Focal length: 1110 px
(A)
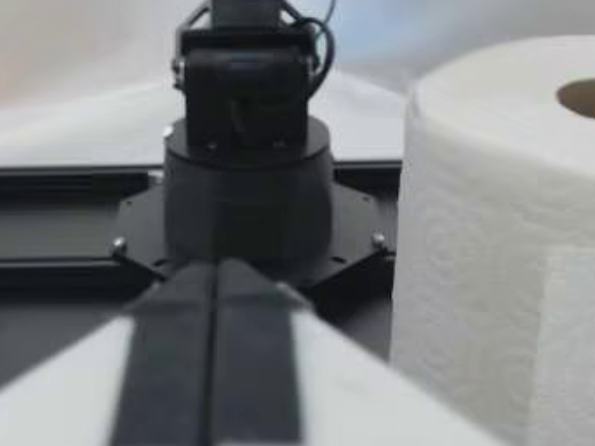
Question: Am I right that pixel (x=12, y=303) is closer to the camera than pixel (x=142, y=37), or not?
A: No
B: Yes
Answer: B: Yes

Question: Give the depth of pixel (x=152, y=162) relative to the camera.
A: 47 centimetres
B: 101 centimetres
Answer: B: 101 centimetres

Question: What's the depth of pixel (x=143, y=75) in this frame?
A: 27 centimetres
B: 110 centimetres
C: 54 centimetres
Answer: B: 110 centimetres

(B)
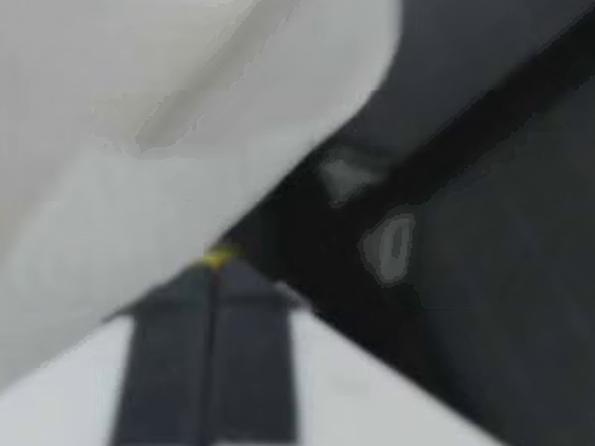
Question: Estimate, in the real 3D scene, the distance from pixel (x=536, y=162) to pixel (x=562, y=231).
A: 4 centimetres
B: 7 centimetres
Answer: A: 4 centimetres

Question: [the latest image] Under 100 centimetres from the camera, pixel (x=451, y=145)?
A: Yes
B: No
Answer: A: Yes

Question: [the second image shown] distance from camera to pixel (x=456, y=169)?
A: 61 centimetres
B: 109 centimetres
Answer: A: 61 centimetres

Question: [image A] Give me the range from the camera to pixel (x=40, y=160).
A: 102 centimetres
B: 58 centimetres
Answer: A: 102 centimetres

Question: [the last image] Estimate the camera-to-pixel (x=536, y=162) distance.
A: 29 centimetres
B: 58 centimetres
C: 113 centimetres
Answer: B: 58 centimetres

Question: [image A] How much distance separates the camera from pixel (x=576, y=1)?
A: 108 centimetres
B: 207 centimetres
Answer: A: 108 centimetres

